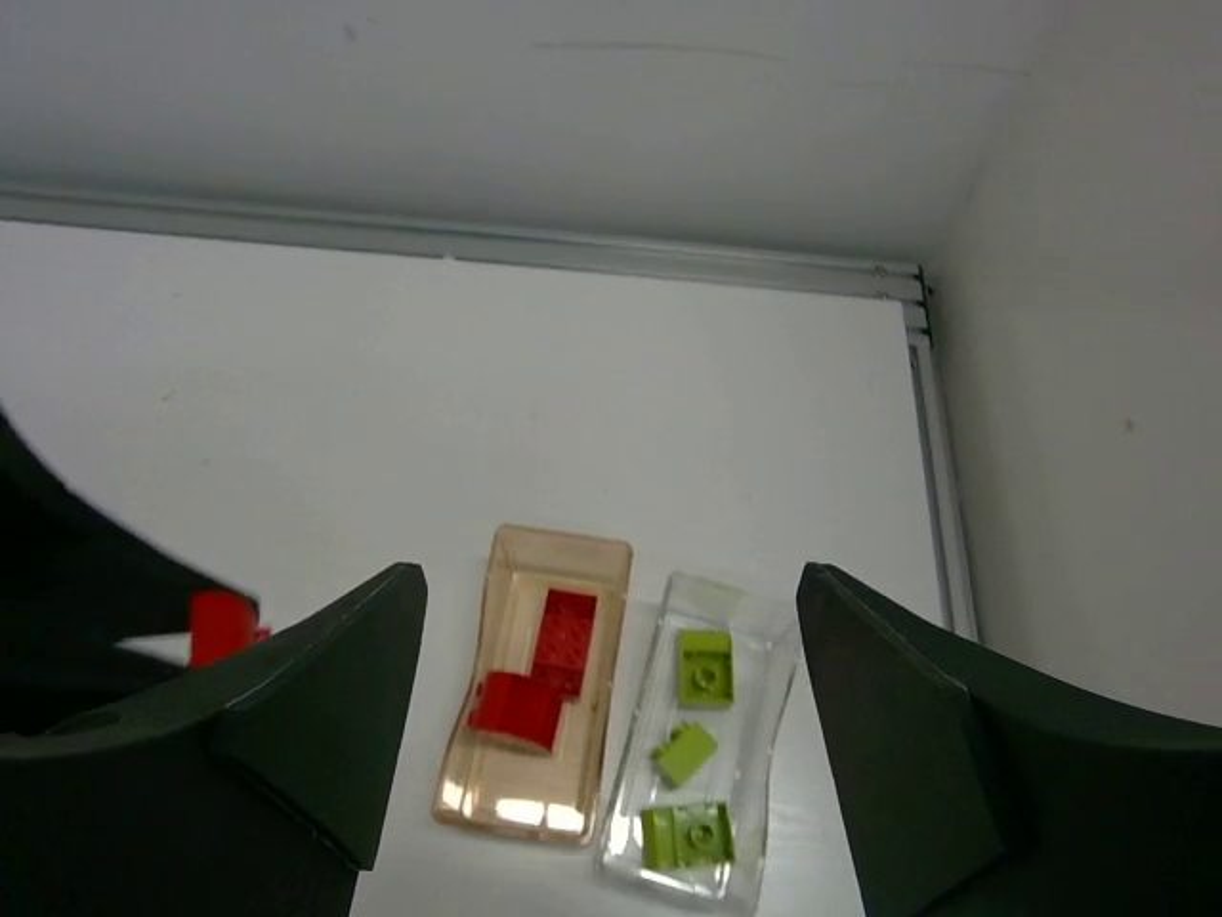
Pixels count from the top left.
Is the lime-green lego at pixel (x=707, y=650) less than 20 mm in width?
no
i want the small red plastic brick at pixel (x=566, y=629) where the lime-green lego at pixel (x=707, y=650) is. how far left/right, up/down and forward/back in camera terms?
85 mm right / 11 mm down / 5 mm back
